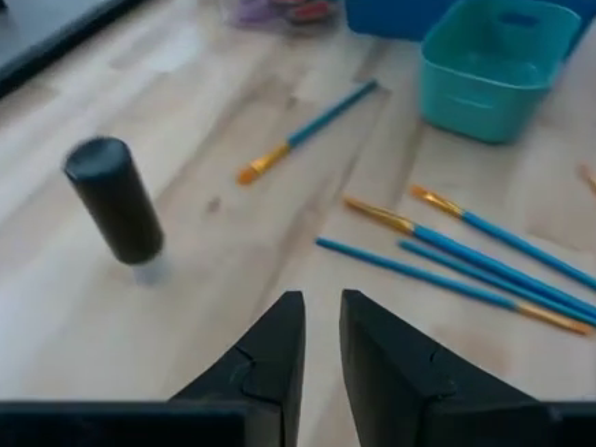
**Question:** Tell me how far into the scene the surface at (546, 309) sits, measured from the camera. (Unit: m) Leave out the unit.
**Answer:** 0.267

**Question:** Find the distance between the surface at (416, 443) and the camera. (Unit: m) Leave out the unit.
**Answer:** 0.062

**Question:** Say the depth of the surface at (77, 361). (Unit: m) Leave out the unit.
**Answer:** 0.251

